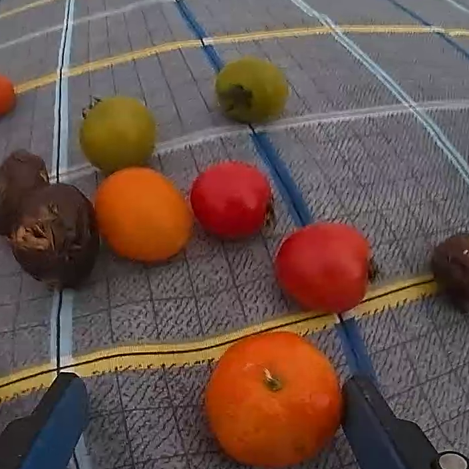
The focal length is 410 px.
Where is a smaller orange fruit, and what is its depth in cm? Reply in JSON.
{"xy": [142, 213], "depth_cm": 14.2}
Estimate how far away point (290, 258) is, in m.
0.136
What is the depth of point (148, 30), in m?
0.282
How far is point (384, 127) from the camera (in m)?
0.202
